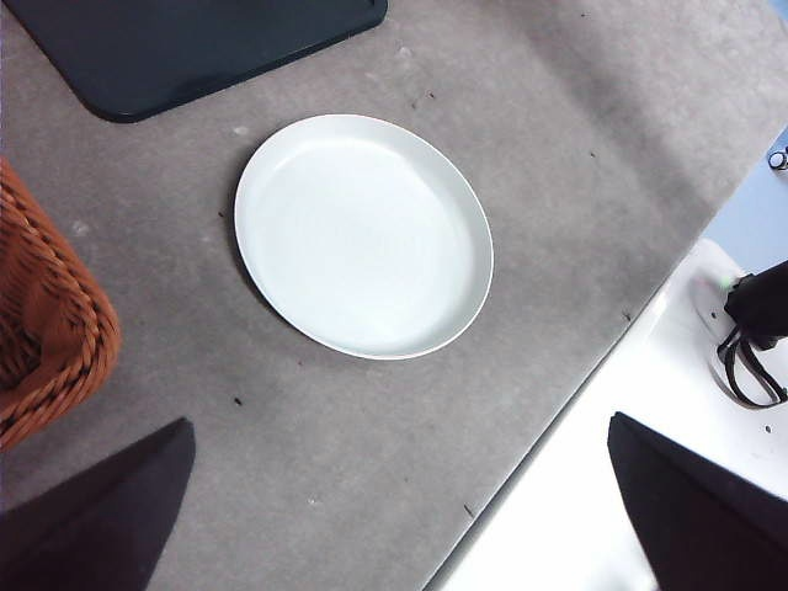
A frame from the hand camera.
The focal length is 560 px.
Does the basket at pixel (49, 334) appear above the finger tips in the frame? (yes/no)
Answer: Yes.
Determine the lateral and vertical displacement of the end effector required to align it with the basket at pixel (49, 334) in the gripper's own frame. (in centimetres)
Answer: The gripper should go 17.3 centimetres to the left and 4.2 centimetres down.
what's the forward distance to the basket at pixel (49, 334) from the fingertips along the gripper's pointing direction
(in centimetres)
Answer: 14.4 centimetres from the fingertips.
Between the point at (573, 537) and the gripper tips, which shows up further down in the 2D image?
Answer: In the 2D image, the point at (573, 537) appears further down.
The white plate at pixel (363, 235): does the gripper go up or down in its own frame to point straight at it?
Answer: The gripper should go down.
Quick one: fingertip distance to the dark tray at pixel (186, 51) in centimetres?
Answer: roughly 37.2 centimetres
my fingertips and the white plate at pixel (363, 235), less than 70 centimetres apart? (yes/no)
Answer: Yes.
